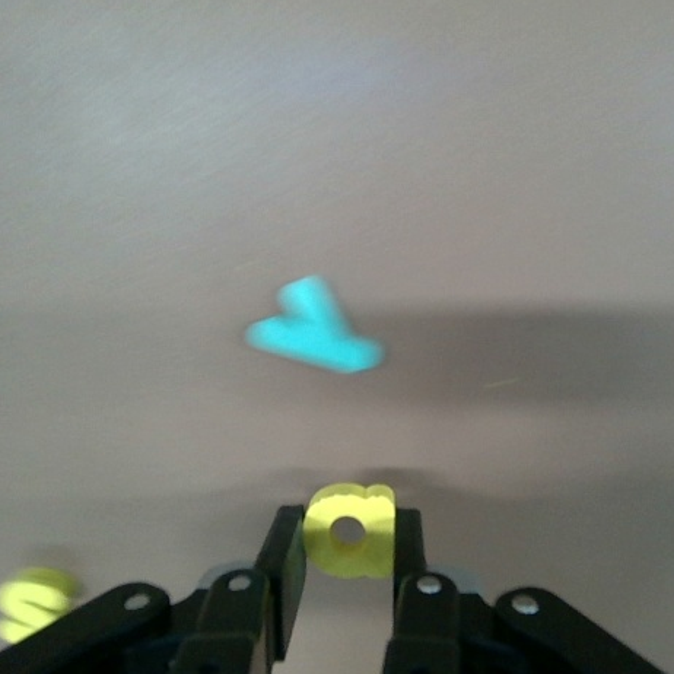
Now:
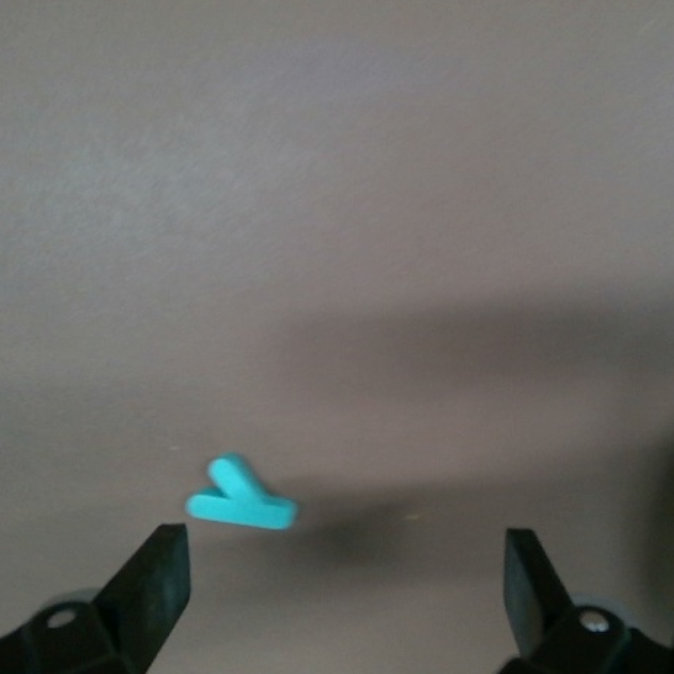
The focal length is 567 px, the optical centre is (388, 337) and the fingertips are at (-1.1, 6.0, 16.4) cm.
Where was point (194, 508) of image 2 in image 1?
[259, 334]
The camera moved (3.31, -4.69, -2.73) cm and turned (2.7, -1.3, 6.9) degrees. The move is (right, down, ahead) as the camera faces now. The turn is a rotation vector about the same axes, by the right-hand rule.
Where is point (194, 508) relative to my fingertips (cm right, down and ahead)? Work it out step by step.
Same point in image 1: (259, 334)
Lens distortion: small
With the camera's turn undone = (259, 334) rotated by (-2.7, 1.3, -6.9) degrees = (274, 375)
Parallax in y = 375 - 508 = -133 px
Pixels from centre = 375 - 337 = 38 px
Depth = (focal length × move down - pixels from centre × move ahead) / parallax = (567 × (-4.69) - 38 × (-2.73)) / (-133) = (-2659.23 - (-103.74)) / (-133) = -2555.49 / (-133) = 19.2 cm
Right of the camera = (x - centre x) × depth / focal length = (194 - 388) × 19.2 / 567 = -6.6 cm
Down from the camera = (y - centre y) × depth / focal length = (508 - 337) × 19.2 / 567 = 5.8 cm
Offset = (right, down, depth) - fingertips = (-6.6, 5.8, 19.2) - (-1.1, 6.0, 16.4) = (-5.5, -0.2, 2.8) cm
Between the fingers? no
